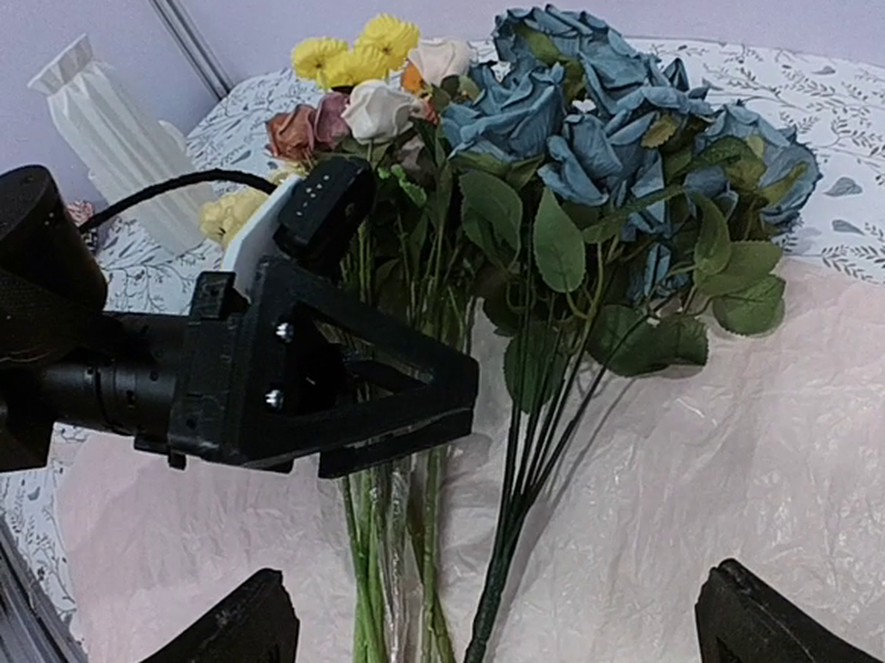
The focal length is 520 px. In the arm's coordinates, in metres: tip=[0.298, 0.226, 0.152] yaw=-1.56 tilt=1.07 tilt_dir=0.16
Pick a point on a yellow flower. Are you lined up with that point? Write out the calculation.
Yellow flower: pixel (313, 54)
Spot straight below the gripper: (581, 623)
Offset right in the picture ≈ -0.159 m
Offset up in the picture ≈ 0.402 m
Picture right, in the arm's axes = (cos(yaw), sin(yaw)) = (cos(-1.56), sin(-1.56)) = (0.011, -1.000)
Picture up, in the arm's axes = (-sin(yaw), cos(yaw)) = (1.000, 0.011)
Move = offset right * picture right + offset up * picture up = -0.159 * (0.011, -1.000) + 0.402 * (1.000, 0.011) = (0.400, 0.163) m
Target = tip + move = (0.298, 0.226) + (0.400, 0.163) = (0.698, 0.389) m
Distance to move = sqrt(0.400^2 + 0.163^2) = 0.432 m
Lined up (within 0.02 m)? 0.432 >= 0.02, so no
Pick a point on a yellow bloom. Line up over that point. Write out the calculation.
Yellow bloom: pixel (354, 66)
Spot straight below the gripper: (581, 623)
Offset right in the picture ≈ -0.127 m
Offset up in the picture ≈ 0.392 m
Picture right, in the arm's axes = (cos(yaw), sin(yaw)) = (cos(-1.56), sin(-1.56)) = (0.011, -1.000)
Picture up, in the arm's axes = (-sin(yaw), cos(yaw)) = (1.000, 0.011)
Move = offset right * picture right + offset up * picture up = -0.127 * (0.011, -1.000) + 0.392 * (1.000, 0.011) = (0.391, 0.131) m
Target = tip + move = (0.298, 0.226) + (0.391, 0.131) = (0.689, 0.357) m
Distance to move = sqrt(0.391^2 + 0.131^2) = 0.412 m
Lined up already (within 0.02 m)? 0.412 >= 0.02, so no
